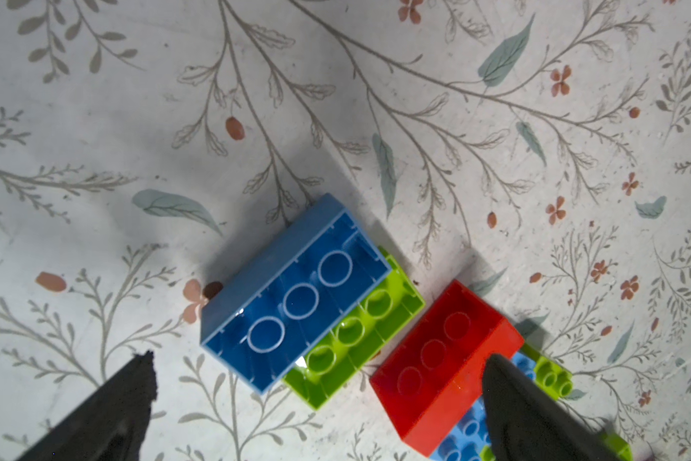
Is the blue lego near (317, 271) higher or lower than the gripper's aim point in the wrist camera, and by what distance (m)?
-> up 0.009 m
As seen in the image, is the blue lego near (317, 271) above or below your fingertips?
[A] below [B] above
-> [B] above
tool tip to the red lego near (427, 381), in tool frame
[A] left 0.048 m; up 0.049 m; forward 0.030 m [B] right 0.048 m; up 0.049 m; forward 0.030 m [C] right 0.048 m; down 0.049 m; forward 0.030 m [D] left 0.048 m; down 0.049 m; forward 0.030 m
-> [C] right 0.048 m; down 0.049 m; forward 0.030 m
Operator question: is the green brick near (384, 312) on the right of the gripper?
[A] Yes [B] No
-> [A] Yes
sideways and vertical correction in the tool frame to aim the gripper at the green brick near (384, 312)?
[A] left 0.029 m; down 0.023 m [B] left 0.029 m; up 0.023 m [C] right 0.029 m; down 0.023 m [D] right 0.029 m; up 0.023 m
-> [C] right 0.029 m; down 0.023 m
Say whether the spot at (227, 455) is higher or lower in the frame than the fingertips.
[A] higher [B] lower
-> [B] lower
